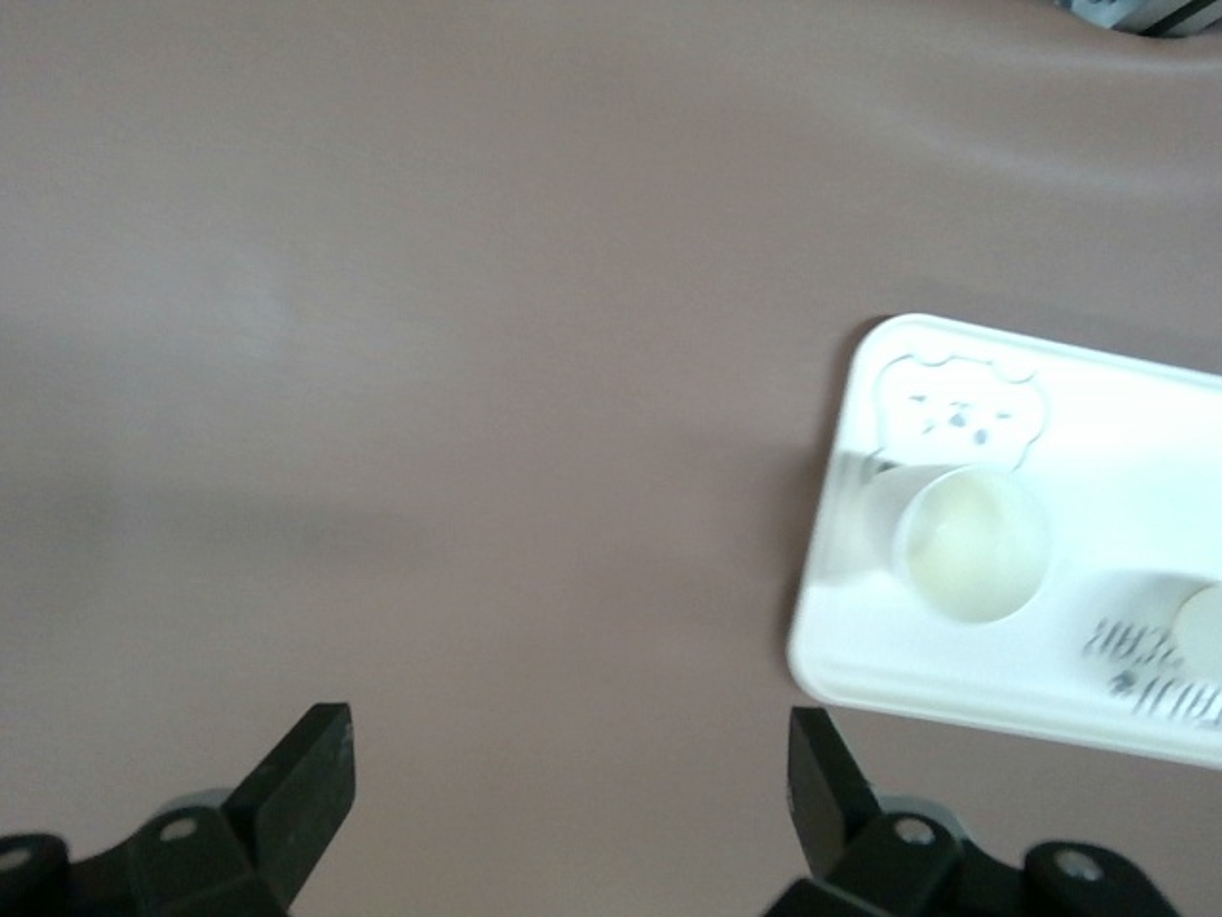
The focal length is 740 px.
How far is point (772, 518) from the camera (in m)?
0.415
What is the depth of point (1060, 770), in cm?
44.0
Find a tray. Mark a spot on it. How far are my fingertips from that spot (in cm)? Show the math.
Where the fingertips would meet: pixel (570, 746), depth ≈ 16.4 cm
Tray: pixel (1127, 409), depth ≈ 41.6 cm
Ahead = object depth - fingertip depth = 41.6 - 16.4 = 25.2 cm
Right of the fingertips ≈ 30.0 cm
Down from the fingertips ≈ -9.5 cm
Distance = sqrt(ahead^2 + right^2 + down^2) = sqrt(25.2^2 + 30.0^2 + (-9.5)^2) = 40.3 cm
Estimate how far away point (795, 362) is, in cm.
40.6
